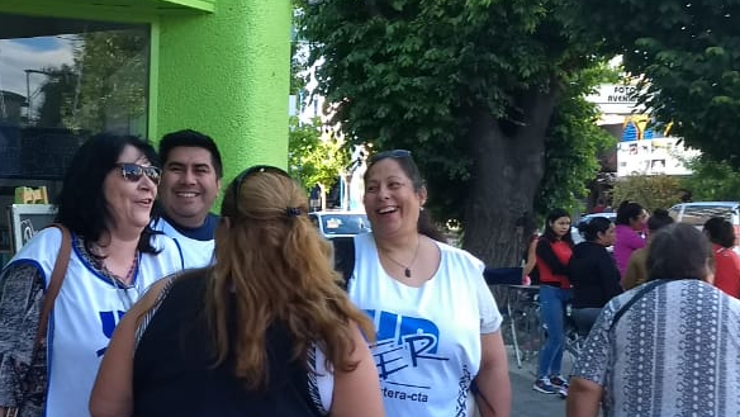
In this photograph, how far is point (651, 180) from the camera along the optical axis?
141 feet

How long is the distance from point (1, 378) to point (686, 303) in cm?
214

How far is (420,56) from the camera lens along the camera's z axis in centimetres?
1694

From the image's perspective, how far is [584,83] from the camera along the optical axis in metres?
19.3

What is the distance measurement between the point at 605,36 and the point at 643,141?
29532mm

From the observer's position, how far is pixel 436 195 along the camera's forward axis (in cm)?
1851

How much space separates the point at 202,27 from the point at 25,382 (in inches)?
121

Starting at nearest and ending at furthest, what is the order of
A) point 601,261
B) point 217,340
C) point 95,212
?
1. point 217,340
2. point 95,212
3. point 601,261

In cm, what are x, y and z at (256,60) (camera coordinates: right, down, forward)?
(-57, -75, 589)

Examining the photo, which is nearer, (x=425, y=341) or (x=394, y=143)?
(x=425, y=341)

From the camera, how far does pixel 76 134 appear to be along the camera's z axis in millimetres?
5930

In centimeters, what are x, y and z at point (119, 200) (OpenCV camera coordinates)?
(-72, -2, 331)

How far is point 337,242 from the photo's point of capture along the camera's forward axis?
3.89 m

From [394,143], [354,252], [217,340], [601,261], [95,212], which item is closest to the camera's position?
[217,340]

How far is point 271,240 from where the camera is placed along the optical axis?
2.60 meters

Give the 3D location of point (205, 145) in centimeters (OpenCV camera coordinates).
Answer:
(-57, -22, 403)

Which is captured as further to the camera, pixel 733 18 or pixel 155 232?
pixel 733 18

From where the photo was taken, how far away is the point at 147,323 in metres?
2.59

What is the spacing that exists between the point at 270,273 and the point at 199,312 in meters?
0.18

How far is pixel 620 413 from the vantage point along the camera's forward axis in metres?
3.85

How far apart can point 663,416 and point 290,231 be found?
66.5 inches

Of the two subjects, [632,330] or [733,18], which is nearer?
[632,330]

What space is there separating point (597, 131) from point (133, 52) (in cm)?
1571
